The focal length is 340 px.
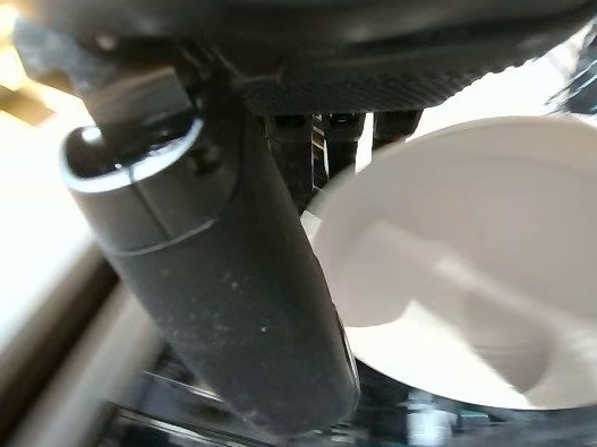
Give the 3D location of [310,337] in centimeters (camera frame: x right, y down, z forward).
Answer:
(0.3, 2.7, 8.0)

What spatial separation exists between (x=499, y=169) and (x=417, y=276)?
2.78 inches

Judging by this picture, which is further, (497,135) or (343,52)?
(497,135)

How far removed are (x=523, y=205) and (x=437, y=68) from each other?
120 mm

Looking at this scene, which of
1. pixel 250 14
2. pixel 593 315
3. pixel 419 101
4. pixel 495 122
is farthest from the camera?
pixel 593 315

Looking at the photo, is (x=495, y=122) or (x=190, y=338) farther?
(x=495, y=122)

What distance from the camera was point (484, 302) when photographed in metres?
0.192

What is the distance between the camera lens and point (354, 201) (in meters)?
0.148

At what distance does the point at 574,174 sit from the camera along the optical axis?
144mm

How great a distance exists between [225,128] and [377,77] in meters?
0.030

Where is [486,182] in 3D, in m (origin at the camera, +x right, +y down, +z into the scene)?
(0.082, -0.018, 0.148)

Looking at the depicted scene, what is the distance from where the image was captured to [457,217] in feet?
0.536

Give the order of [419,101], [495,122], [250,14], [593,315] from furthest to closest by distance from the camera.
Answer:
[593,315] > [495,122] > [419,101] > [250,14]

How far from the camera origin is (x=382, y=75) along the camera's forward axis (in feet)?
0.215

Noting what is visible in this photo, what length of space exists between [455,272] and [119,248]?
0.171 metres

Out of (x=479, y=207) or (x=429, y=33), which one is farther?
(x=479, y=207)

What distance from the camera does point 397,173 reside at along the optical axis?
0.141 metres

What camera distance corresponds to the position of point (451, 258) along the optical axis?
180 mm

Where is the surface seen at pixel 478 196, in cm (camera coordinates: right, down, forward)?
(8.1, -1.2, 15.3)

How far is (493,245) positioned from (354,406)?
0.118 meters

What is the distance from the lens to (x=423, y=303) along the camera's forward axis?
0.198m

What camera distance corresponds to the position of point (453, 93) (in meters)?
0.075
